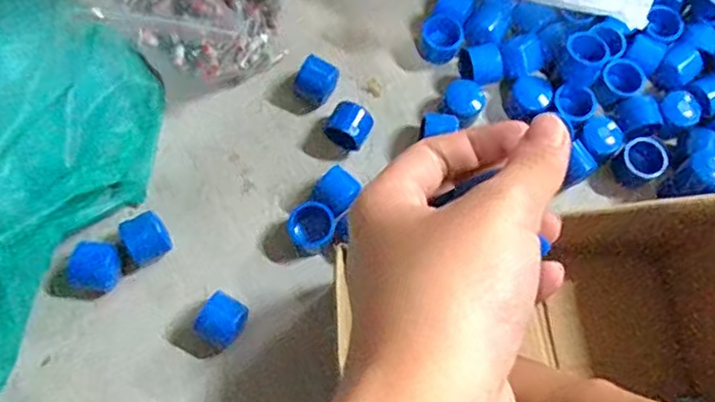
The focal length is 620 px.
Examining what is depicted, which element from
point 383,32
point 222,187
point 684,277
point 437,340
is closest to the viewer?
point 437,340

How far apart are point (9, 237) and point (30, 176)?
5.3 cm

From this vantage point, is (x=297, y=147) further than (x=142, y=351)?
Yes

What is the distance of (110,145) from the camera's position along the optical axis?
514 mm

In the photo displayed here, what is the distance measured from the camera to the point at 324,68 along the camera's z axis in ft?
1.838

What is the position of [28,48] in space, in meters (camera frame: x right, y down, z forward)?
(-0.248, -0.115, 0.466)

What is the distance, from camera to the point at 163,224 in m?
0.511

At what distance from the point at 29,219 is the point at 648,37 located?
0.563 m

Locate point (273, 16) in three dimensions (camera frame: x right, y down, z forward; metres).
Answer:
(-0.079, -0.174, 0.584)

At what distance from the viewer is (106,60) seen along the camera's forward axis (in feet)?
1.661

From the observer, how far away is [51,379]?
491 mm

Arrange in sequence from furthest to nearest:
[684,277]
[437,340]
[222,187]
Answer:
[222,187], [684,277], [437,340]

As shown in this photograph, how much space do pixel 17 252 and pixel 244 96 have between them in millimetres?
230

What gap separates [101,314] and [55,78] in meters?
0.191

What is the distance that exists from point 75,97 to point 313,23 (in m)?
0.228

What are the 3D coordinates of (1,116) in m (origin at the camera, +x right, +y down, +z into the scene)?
(-0.258, -0.061, 0.449)

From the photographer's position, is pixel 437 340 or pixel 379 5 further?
pixel 379 5

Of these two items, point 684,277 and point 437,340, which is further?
point 684,277

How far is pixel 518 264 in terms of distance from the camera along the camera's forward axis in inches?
5.98

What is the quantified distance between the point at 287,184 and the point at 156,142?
12.1cm

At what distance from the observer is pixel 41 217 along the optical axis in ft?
1.513

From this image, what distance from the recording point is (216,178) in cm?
55.0

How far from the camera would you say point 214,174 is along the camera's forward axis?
1.804 ft
